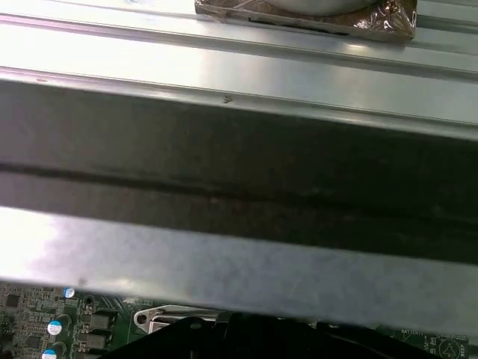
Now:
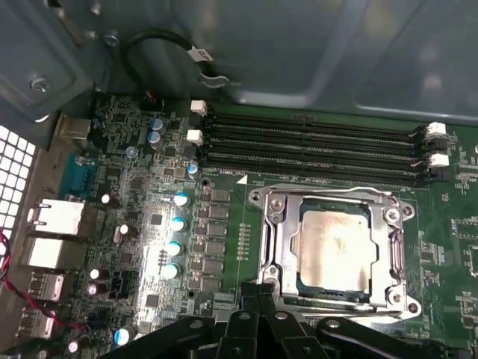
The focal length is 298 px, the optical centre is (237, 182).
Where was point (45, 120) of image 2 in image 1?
out of view
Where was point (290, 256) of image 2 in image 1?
out of view
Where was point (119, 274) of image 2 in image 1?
out of view
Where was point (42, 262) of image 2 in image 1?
out of view
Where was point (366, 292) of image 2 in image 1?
out of view
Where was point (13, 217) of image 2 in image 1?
out of view
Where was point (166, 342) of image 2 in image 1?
on the gripper
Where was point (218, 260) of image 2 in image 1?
out of view
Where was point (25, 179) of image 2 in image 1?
out of view
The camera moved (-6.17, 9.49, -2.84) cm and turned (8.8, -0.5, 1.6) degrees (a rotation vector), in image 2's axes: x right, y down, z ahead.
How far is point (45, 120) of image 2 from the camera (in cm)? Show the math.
Match in image 1: out of view, so can't triangulate
Depth by eye ≈ 15.6 cm
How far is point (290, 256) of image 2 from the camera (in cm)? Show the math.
Match in image 1: out of view, so can't triangulate
Depth by eye ≈ 16.8 cm
